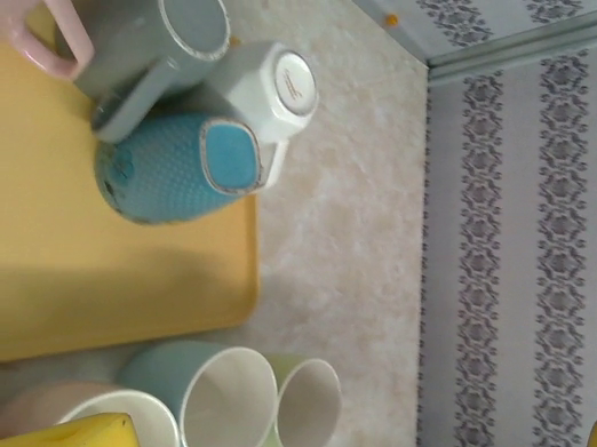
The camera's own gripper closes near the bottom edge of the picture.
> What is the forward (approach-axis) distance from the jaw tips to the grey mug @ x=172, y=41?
22.9 centimeters along the approach axis.
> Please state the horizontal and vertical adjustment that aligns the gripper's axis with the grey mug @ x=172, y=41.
Shift 11.3 centimeters to the left and 8.0 centimeters up.
